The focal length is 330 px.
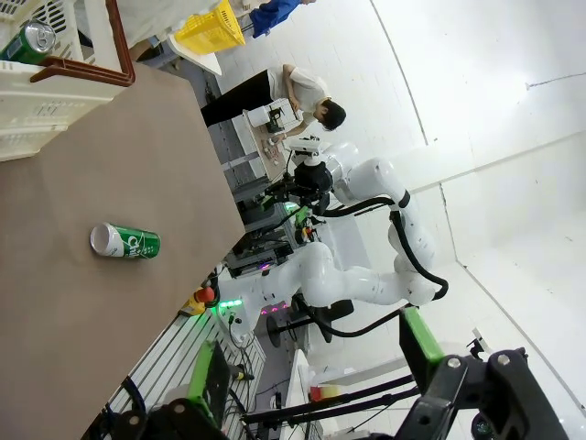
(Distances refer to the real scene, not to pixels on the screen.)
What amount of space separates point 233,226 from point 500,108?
13.432 ft

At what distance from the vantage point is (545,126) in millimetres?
3436

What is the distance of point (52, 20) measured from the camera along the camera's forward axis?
12.16 inches

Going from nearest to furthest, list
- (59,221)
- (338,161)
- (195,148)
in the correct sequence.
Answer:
(59,221) → (338,161) → (195,148)

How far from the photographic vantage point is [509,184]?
3.88 metres

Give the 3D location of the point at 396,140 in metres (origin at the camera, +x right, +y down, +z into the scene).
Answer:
(1.321, -1.088, 4.032)

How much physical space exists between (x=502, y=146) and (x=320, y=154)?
4.11 m

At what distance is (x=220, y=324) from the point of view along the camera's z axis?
101.7cm

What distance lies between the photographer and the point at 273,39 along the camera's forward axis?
150.51 inches

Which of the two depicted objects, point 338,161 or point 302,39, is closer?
point 338,161

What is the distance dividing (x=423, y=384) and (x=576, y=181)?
538.4cm

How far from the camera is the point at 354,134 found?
4126 millimetres

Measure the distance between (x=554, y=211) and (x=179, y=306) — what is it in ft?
16.91

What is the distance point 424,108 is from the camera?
3.79 m

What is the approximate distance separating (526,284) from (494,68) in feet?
8.91

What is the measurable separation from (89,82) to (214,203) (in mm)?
724

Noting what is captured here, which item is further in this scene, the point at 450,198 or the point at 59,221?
the point at 450,198

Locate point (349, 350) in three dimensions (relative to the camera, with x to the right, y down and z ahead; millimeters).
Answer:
(660, 1470, 3678)

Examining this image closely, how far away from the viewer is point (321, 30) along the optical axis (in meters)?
3.68

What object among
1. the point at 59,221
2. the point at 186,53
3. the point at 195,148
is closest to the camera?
the point at 59,221

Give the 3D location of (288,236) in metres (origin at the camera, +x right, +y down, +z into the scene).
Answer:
(-0.036, 0.089, 2.800)

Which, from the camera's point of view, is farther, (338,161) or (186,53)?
(186,53)

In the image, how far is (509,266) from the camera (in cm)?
360.5
